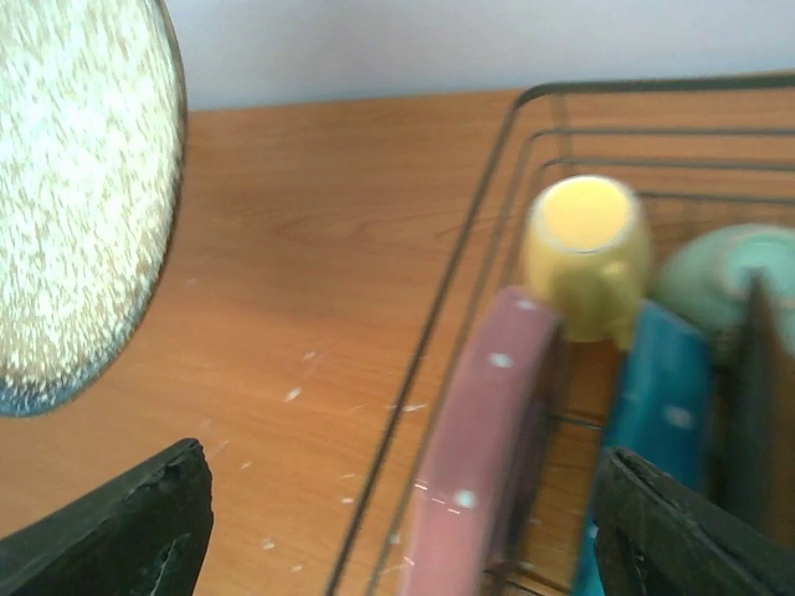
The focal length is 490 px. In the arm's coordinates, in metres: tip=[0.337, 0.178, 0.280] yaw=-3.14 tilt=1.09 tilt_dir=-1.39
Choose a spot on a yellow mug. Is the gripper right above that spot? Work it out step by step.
Yellow mug: at (586, 239)
Spot straight below the gripper: (490, 524)
Error right in the picture: about 0.059 m
Error up in the picture: about 0.150 m
Picture right, in the arm's axes = (cos(yaw), sin(yaw)) = (cos(-3.14), sin(-3.14)) = (-1.000, -0.002)
Picture up, in the arm's axes = (-sin(yaw), cos(yaw)) = (0.002, -1.000)
Move = error right * picture right + error up * picture up = 0.059 * (-1.000, -0.002) + 0.150 * (0.002, -1.000) = (-0.059, -0.150) m
Target = tip + move = (0.337, 0.178) + (-0.059, -0.150) = (0.278, 0.028) m
Length of the move = sqrt((-0.059)^2 + (-0.150)^2) = 0.161 m
Lined up (within 0.02 m)? 0.161 >= 0.02, so no
